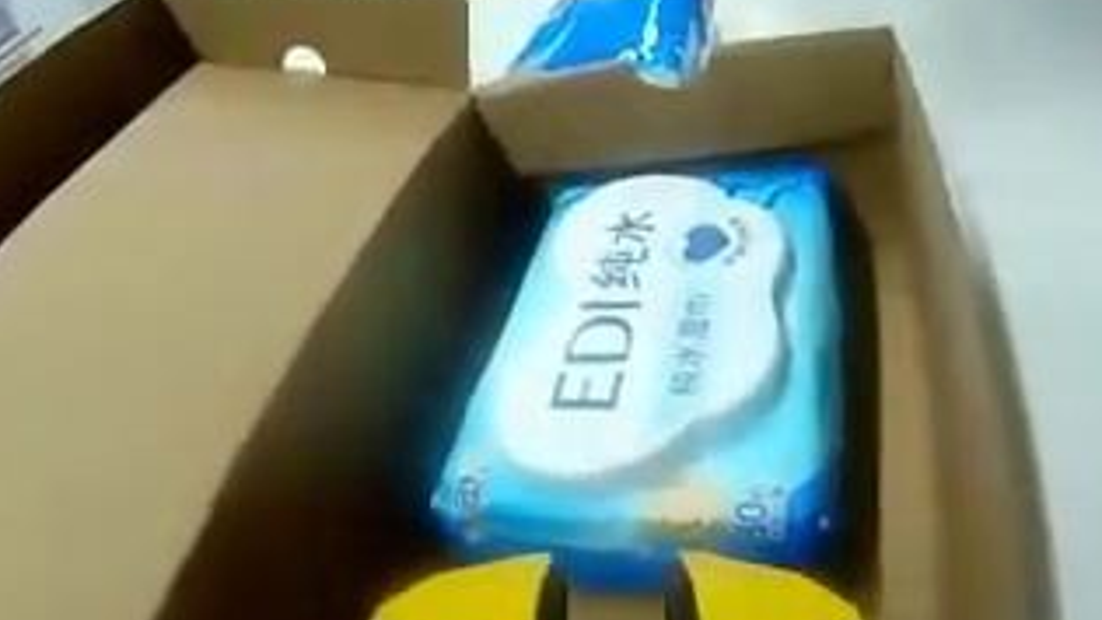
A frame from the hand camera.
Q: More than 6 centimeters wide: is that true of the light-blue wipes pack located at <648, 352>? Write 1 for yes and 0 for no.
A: 1
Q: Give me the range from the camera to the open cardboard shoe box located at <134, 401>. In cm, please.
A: It's 15.4 centimeters away.
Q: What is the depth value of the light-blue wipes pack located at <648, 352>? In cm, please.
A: Its depth is about 18.6 centimeters.
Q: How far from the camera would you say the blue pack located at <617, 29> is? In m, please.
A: It's about 0.372 meters away.
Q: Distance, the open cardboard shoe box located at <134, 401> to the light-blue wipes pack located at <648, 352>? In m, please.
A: About 0.133 meters apart.
